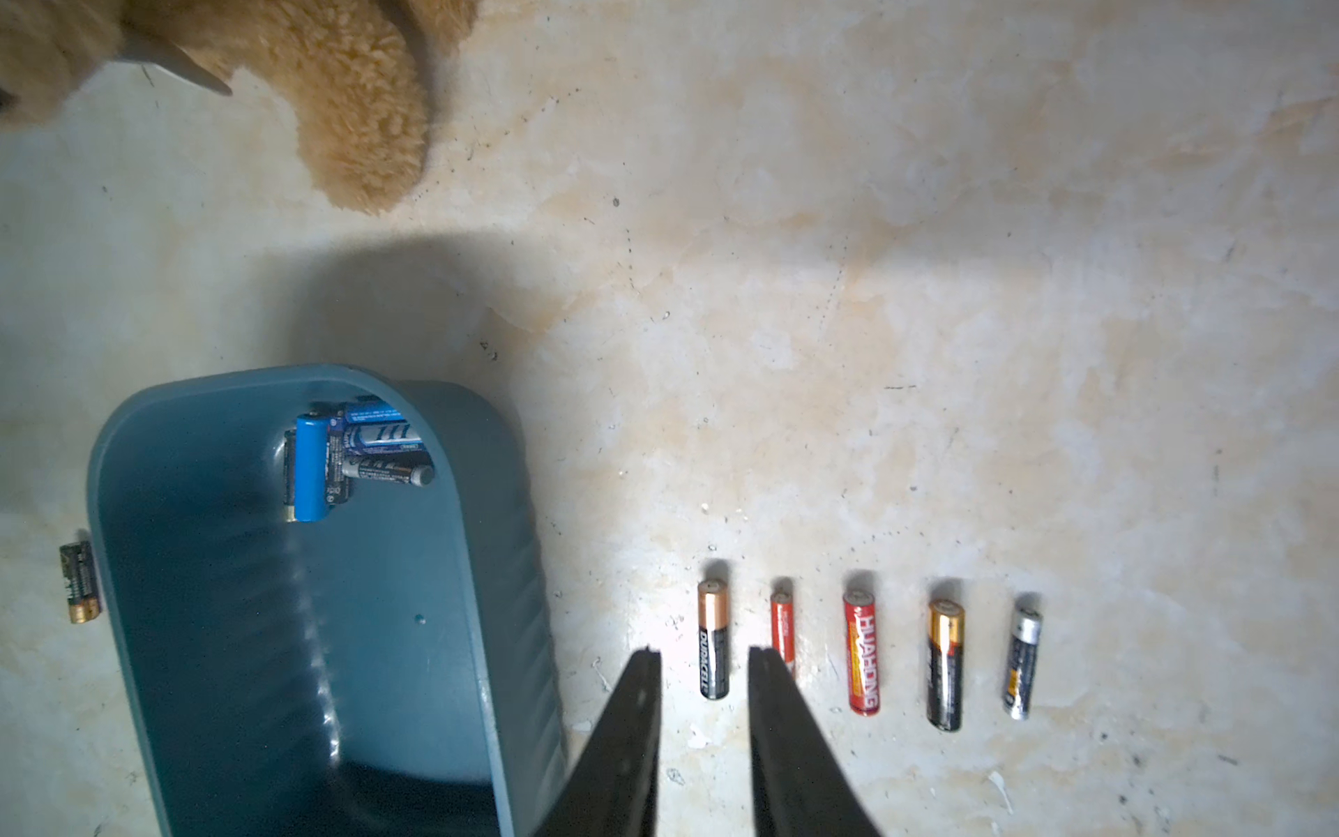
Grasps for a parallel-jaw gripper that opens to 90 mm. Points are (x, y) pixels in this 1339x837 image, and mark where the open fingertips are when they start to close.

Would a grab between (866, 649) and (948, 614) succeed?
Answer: No

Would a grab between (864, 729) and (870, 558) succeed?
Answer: Yes

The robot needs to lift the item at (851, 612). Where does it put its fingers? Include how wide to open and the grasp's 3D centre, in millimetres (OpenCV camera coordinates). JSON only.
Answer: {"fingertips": [[818, 644], [897, 644]], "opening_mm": 34, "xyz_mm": [79, 97, 209]}

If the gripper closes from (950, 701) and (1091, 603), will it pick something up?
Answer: No

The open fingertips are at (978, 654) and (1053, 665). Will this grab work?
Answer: Yes

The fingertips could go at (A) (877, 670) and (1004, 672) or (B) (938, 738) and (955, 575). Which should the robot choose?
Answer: B

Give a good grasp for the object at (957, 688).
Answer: [[898, 655], [984, 661]]

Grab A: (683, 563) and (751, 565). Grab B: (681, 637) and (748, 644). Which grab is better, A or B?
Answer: B

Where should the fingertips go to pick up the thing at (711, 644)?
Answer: [[677, 630], [752, 635]]

